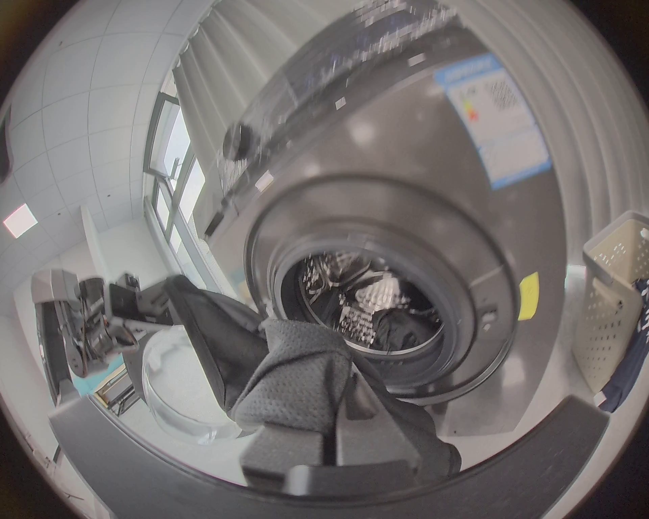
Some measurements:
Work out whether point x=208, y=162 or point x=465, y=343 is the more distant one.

Point x=208, y=162, it's more distant.

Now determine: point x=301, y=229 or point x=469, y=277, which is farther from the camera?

It would be point x=301, y=229.

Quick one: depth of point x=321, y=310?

533 mm, roughly.

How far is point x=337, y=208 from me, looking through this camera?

I'd estimate 197 mm.

